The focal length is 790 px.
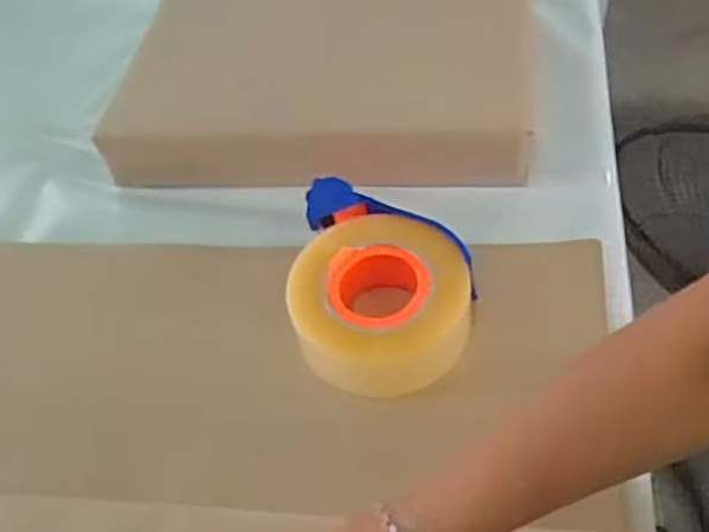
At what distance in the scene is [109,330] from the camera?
0.596m

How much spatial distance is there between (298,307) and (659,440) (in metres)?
0.266

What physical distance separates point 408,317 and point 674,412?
0.216 m

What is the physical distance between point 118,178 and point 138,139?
57 millimetres

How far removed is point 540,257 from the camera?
0.613m

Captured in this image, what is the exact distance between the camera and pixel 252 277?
2.033 feet

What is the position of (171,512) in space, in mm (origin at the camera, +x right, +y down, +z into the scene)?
(-109, 146, 465)

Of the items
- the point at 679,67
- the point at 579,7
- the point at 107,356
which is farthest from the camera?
the point at 679,67

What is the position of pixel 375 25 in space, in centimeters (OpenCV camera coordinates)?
(2.2, -25.4, 83.2)

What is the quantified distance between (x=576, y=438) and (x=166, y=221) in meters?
0.445

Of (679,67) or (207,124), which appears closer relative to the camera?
(207,124)

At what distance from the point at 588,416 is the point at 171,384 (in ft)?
1.034

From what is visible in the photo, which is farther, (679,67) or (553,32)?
(679,67)

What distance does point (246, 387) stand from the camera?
0.570 metres

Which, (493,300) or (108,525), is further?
(493,300)

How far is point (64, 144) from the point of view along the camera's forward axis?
762 mm

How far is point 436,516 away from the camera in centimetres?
37.9

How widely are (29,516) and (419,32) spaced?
1.973ft

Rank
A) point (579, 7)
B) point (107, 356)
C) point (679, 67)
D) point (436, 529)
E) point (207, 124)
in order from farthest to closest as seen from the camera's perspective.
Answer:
point (679, 67) → point (579, 7) → point (207, 124) → point (107, 356) → point (436, 529)

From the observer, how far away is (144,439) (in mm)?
554

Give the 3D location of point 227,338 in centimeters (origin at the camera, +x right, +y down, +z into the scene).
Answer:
(-9.5, 5.4, 58.8)

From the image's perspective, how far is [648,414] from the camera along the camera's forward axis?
367mm

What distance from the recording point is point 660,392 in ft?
1.195
